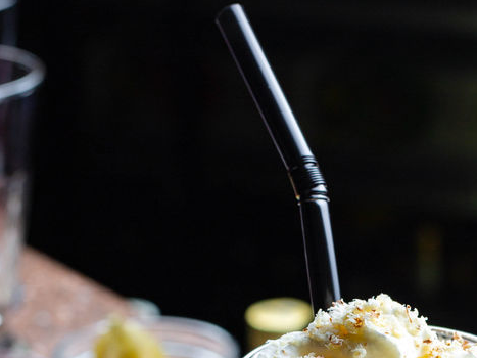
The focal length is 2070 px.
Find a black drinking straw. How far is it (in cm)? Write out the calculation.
Position in the image: (289, 152)
Opposite edges: (234, 3), (339, 297)
Size in the image = √((339 - 234)² + (297 - 3)²) = 312 px
Actual size ≈ 8.8 cm
Distance from the camera = focal length × actual size / size in the image = 2070 × 8.8 / 312 = 58.4 cm
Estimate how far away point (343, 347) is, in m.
0.563
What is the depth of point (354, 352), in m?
0.562
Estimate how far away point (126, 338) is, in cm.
89.5
